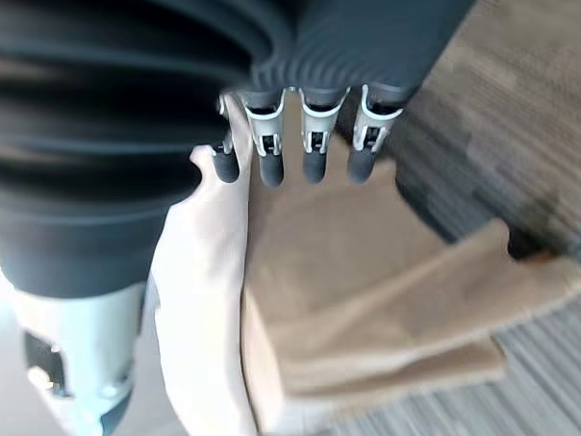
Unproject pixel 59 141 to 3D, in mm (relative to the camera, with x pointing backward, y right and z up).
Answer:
(-46, -37, 12)

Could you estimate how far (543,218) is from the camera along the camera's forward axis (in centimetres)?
57.0

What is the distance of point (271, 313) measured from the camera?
377mm

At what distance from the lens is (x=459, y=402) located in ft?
2.621

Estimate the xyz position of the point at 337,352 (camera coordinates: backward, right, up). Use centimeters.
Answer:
(-36.8, 5.7, -16.5)

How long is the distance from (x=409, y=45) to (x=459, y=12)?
1.2 cm

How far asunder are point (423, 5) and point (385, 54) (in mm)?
12

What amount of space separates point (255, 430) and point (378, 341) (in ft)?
0.750

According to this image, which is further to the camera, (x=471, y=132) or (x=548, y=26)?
(x=471, y=132)

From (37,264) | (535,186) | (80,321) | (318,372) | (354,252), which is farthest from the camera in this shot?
(535,186)

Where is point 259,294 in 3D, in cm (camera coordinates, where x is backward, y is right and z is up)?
(-38.5, -4.1, -9.9)

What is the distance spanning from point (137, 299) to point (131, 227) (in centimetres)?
4.2

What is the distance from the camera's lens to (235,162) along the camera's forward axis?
0.536 feet

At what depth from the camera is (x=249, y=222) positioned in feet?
1.380

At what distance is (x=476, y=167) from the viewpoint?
0.644 meters

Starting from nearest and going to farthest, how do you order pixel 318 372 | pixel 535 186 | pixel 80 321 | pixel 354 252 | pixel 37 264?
pixel 37 264 → pixel 80 321 → pixel 318 372 → pixel 354 252 → pixel 535 186

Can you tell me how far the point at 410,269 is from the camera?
1.425 ft

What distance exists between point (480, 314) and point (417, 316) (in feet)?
0.308

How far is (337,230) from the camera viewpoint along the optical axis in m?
0.459

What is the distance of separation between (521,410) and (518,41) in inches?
29.05

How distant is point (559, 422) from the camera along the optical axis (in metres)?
0.612

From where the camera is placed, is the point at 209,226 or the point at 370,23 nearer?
the point at 370,23

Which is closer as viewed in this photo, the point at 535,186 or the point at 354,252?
the point at 354,252
